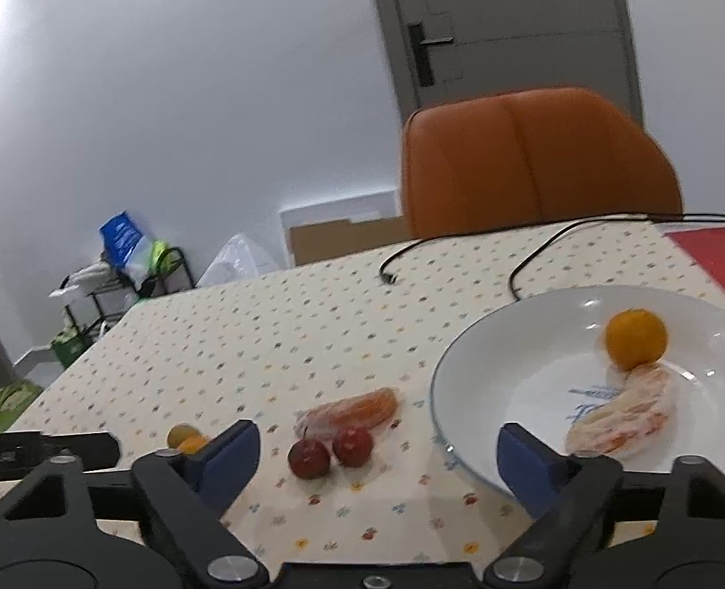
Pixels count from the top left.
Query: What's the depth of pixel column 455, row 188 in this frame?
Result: Roughly 65.6 cm.
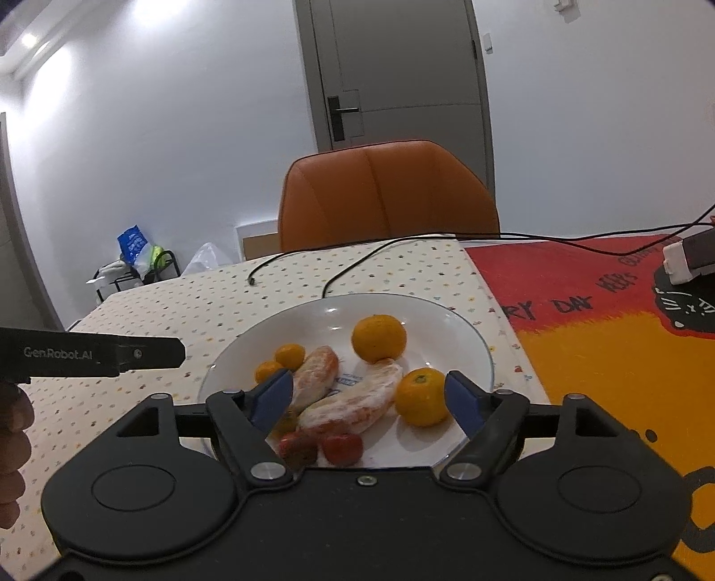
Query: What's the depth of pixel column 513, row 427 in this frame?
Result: Roughly 7.2 cm.
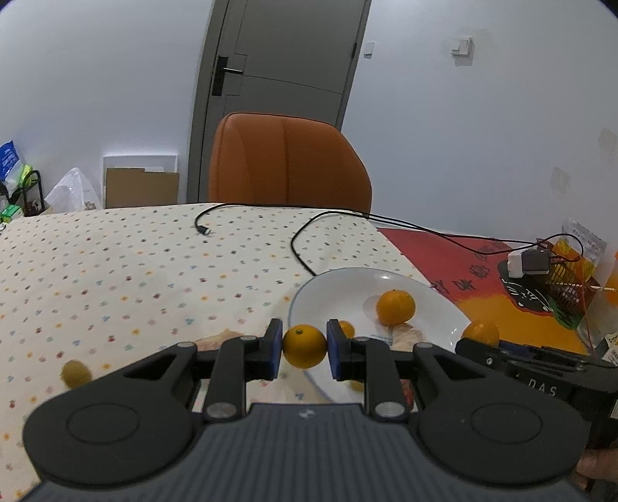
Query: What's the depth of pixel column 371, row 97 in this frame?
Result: Roughly 136.8 cm.
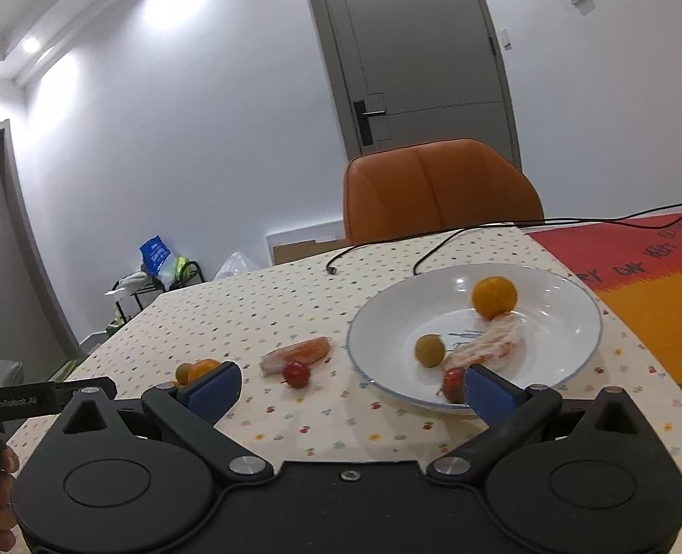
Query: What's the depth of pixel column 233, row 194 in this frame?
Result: Roughly 182.9 cm.
